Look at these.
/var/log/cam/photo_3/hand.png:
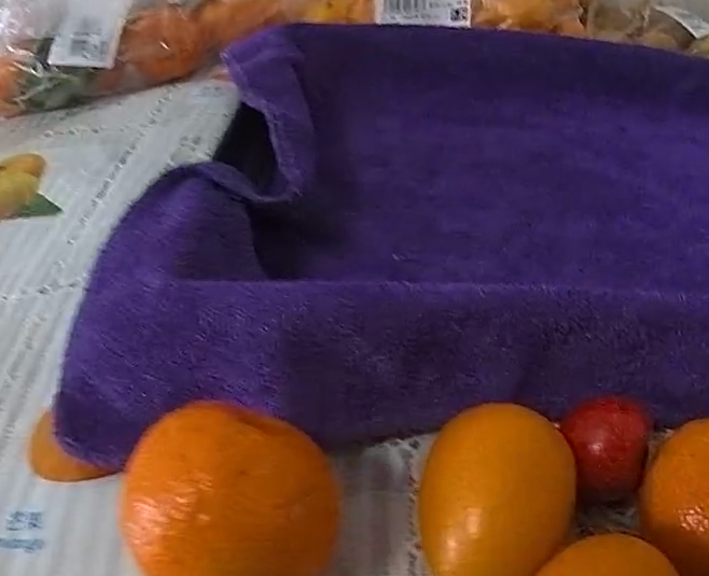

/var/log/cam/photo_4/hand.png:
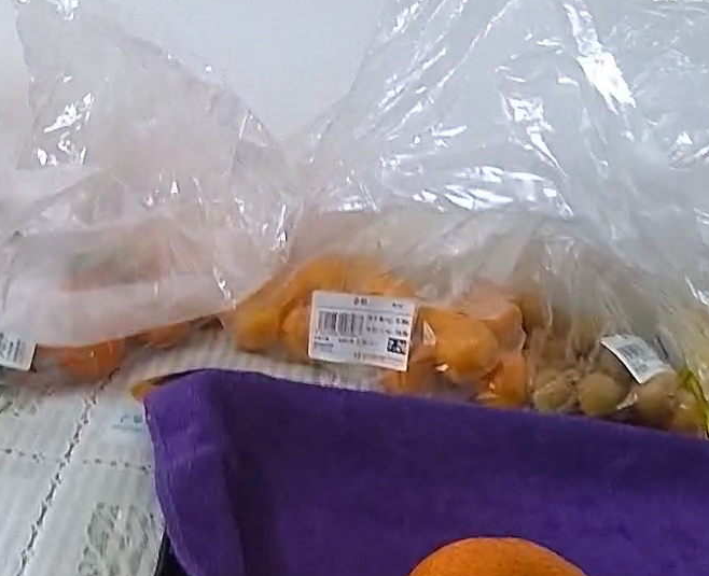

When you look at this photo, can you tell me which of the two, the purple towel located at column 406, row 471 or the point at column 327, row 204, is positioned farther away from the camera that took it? the purple towel located at column 406, row 471
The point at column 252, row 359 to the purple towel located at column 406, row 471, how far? 11.9cm
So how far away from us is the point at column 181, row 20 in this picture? 39.5cm
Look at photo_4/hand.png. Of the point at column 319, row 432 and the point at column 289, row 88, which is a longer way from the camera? the point at column 289, row 88
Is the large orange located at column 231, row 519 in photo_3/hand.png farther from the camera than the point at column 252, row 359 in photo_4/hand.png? nope
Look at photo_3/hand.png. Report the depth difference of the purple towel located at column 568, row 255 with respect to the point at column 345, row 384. 6.1cm
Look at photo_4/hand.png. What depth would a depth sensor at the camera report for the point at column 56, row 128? 24.7cm
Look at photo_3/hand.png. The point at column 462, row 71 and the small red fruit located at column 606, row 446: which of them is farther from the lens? the point at column 462, row 71
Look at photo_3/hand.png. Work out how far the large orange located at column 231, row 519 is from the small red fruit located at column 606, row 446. 8.0cm
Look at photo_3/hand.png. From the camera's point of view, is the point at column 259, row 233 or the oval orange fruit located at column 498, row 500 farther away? the point at column 259, row 233
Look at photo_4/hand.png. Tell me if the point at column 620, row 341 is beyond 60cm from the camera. nope
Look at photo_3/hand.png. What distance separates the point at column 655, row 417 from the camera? 14.8cm
